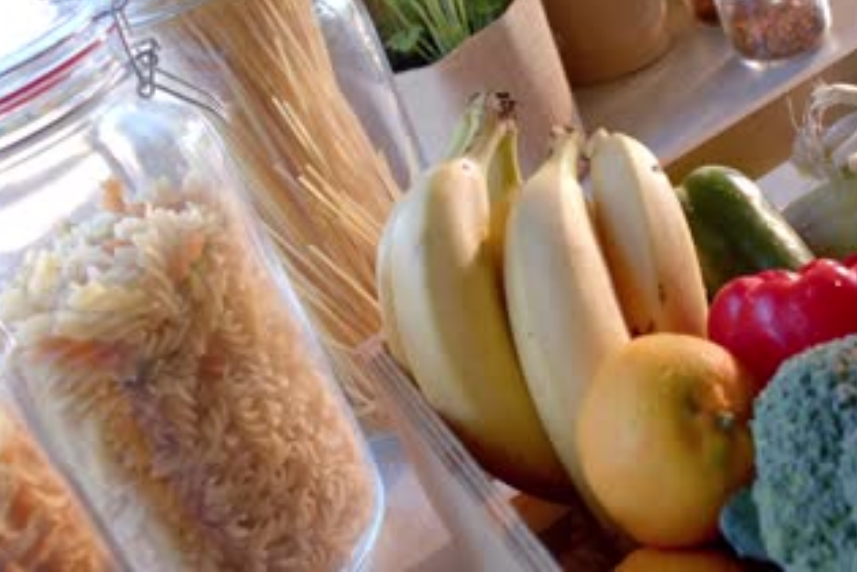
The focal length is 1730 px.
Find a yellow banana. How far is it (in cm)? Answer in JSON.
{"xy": [469, 314], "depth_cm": 74.2}
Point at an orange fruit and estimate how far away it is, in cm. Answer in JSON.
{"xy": [667, 437], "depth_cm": 66.9}
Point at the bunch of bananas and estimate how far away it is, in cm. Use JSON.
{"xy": [531, 287], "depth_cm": 72.3}
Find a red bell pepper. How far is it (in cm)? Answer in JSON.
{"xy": [817, 306], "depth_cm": 70.2}
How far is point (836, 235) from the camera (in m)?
0.868
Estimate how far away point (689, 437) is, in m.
0.668
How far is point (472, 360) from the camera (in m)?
0.742
